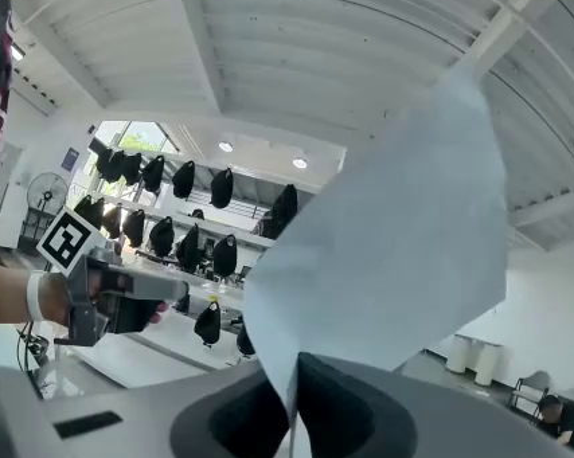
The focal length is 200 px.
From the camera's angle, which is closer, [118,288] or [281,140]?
[118,288]

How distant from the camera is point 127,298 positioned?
9.01 inches

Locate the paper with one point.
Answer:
(387, 253)

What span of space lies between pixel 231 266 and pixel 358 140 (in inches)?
68.25

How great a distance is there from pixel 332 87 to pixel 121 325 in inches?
80.35

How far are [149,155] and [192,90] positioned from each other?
1.162 m

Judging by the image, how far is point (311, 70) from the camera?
1485 mm

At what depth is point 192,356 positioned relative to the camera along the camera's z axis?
1.066 meters

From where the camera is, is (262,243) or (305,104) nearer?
(262,243)

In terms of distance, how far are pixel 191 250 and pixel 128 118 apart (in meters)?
2.504

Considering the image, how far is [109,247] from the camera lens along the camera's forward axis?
9.17 inches

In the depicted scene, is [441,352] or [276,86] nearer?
[276,86]

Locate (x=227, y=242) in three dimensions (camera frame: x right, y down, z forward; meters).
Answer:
(-0.351, 0.076, 1.177)

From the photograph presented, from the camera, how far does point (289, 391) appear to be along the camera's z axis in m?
0.079

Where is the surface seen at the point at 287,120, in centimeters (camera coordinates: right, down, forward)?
(-0.7, -113.2, 200.8)

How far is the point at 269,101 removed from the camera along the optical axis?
1943mm

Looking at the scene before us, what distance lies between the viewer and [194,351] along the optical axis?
3.555ft

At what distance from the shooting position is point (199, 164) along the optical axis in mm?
1342
